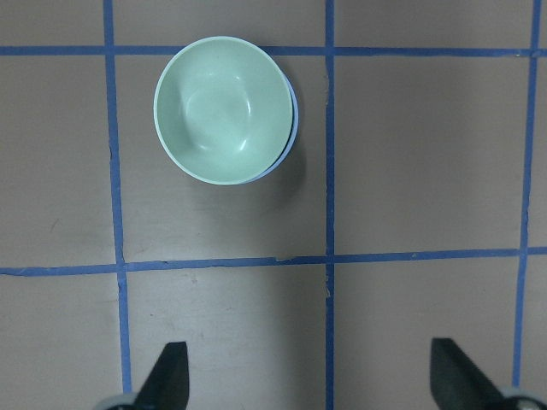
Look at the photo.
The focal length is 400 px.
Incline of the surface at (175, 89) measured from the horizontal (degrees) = 63
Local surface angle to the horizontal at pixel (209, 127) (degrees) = 8
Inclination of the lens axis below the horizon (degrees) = 84
